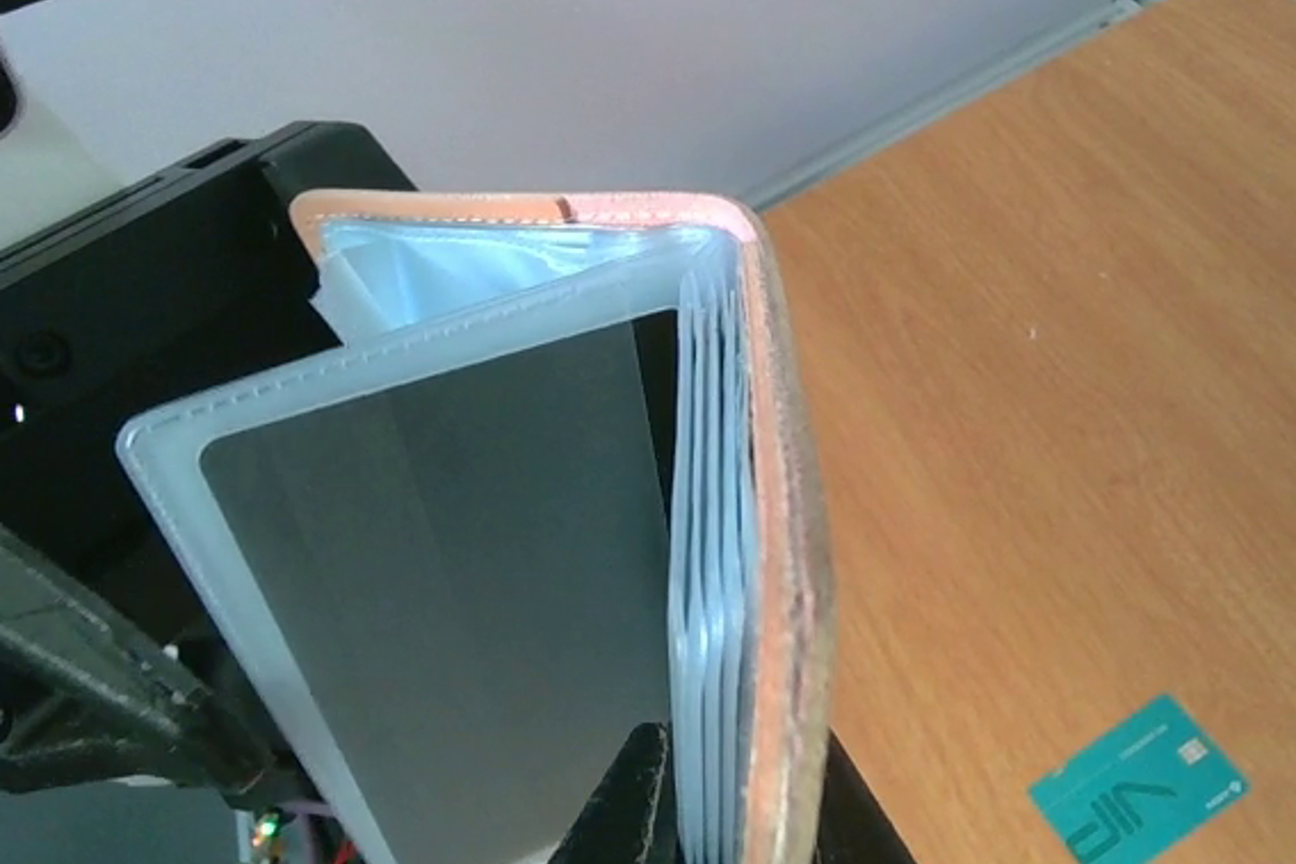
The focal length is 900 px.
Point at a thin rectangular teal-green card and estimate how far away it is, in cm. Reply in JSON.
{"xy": [1153, 778], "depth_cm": 41.8}
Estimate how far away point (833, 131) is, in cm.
72.1
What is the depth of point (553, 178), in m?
0.65
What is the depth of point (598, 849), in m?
0.07
